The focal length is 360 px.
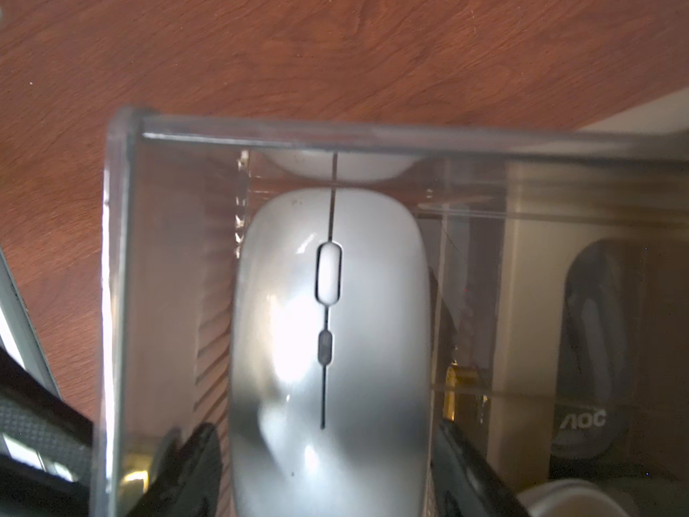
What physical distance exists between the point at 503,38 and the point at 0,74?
383mm

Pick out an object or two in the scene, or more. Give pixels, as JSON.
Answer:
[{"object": "clear plastic drawer", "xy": [117, 310]}, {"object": "dark grey logo-marked mouse", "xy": [593, 338]}, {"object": "slim silver oval mouse", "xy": [333, 310]}]

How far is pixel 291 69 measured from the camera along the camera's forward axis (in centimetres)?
26.6

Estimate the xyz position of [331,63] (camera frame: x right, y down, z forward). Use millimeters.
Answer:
(-10, -137, 266)

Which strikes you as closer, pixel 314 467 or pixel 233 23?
pixel 314 467

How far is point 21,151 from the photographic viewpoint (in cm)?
26.8

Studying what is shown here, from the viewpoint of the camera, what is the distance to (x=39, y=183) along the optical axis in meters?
0.270

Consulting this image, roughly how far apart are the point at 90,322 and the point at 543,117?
1.237 feet

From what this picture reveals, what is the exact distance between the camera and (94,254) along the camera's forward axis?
27.6 centimetres

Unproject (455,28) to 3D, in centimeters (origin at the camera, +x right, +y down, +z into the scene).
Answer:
(8.2, -16.0, 26.5)

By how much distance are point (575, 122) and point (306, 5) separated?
0.217m

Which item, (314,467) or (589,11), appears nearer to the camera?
(314,467)

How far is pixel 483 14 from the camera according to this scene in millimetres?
265

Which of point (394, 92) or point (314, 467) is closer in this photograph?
point (314, 467)

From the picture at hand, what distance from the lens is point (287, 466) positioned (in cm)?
9.7

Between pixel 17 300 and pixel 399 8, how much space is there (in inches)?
14.19

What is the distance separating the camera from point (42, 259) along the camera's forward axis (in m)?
0.276

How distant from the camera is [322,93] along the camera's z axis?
26.8 centimetres
